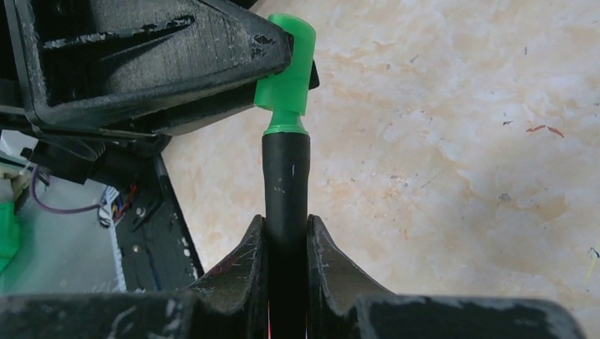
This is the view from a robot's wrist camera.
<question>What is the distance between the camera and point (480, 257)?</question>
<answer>245 mm.</answer>
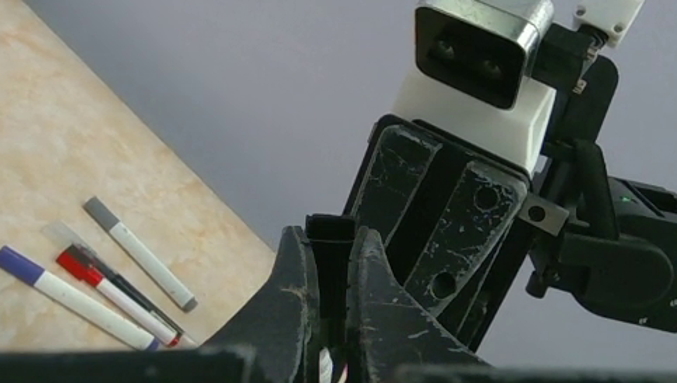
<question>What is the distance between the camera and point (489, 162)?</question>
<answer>217 mm.</answer>
